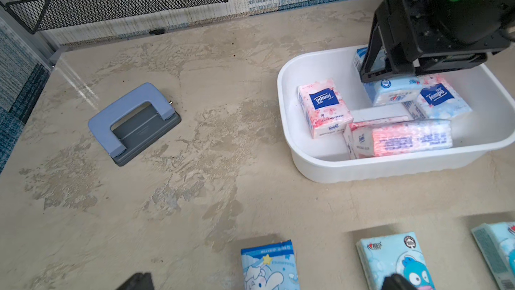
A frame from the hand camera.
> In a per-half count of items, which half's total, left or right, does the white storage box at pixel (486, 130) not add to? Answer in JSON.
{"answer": "left"}
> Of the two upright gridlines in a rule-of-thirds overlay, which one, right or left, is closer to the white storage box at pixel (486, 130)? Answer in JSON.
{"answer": "right"}
